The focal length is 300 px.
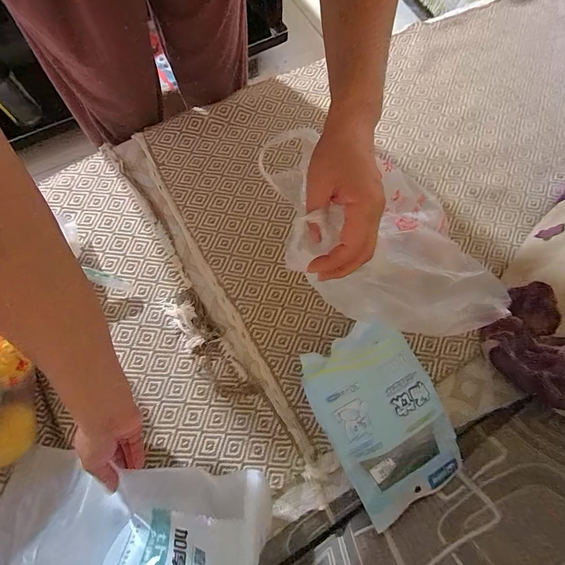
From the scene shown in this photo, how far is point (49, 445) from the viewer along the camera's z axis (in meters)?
0.40

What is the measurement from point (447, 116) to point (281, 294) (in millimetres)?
460

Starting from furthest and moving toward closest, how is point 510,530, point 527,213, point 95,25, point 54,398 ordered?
1. point 527,213
2. point 54,398
3. point 95,25
4. point 510,530

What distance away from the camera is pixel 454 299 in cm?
38.5

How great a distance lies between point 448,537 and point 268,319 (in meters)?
0.34

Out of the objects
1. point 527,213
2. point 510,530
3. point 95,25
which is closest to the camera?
point 510,530

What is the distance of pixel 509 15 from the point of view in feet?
2.18

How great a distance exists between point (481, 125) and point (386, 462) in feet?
1.96

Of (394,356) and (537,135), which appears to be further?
(537,135)

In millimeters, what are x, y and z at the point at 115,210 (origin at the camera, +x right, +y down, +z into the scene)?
(-277, -120, 503)

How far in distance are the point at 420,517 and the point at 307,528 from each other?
14.6 centimetres

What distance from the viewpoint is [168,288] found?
472 millimetres

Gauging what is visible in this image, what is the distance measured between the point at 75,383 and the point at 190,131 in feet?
1.47

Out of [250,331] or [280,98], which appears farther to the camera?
[280,98]

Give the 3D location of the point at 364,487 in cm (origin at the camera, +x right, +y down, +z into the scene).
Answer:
(10.4, 25.9, 38.2)

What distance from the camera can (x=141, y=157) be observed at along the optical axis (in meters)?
0.53

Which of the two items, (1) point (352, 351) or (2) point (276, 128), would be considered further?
(2) point (276, 128)

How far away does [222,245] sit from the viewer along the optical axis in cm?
49.5

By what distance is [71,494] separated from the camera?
1.244 feet

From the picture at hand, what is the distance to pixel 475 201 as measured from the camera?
52.6 centimetres

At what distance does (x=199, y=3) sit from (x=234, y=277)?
0.38 m

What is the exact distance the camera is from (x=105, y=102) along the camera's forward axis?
494 millimetres

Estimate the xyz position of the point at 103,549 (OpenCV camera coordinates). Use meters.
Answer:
(-0.210, 0.312, 0.355)
